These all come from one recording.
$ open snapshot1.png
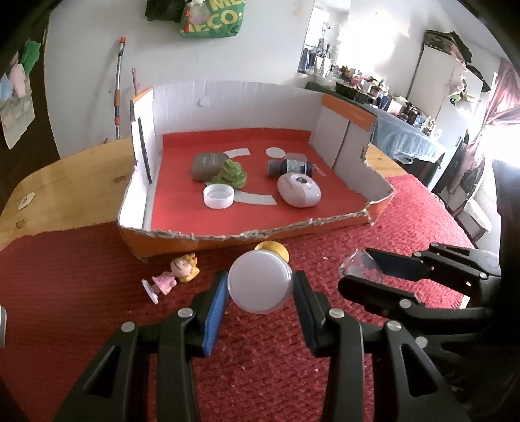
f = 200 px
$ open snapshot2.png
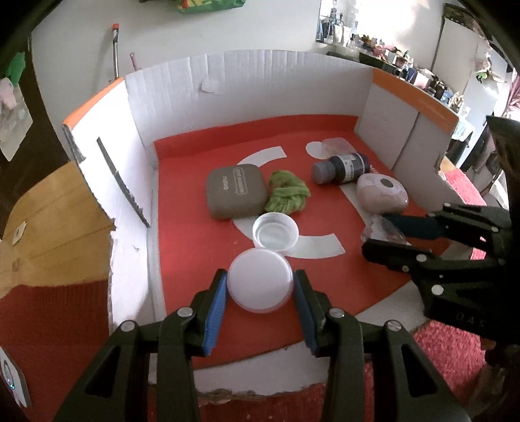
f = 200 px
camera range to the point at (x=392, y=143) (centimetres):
19
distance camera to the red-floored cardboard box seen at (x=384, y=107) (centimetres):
18
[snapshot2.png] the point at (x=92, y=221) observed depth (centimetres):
16
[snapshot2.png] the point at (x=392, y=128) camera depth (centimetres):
18
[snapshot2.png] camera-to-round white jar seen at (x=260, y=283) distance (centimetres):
11
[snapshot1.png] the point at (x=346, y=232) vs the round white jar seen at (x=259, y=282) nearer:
round white jar seen at (x=259, y=282)
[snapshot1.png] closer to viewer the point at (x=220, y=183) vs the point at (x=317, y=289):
point at (x=317, y=289)
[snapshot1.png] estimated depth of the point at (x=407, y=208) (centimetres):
28
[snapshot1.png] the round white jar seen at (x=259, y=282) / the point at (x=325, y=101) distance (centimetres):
31
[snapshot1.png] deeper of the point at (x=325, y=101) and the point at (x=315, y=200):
point at (x=325, y=101)
